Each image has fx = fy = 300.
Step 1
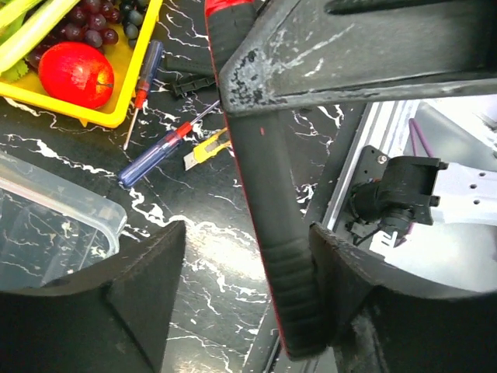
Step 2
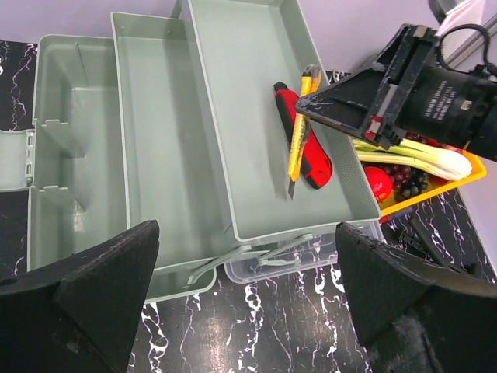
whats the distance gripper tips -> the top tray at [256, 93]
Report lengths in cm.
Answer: 28.5 cm away.
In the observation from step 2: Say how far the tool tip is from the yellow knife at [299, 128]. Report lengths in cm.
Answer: My estimate: 20.1 cm.
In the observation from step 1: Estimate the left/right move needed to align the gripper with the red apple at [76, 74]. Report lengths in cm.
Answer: 19.4 cm left or so.
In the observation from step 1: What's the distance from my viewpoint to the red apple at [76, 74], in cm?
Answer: The depth is 33.6 cm.
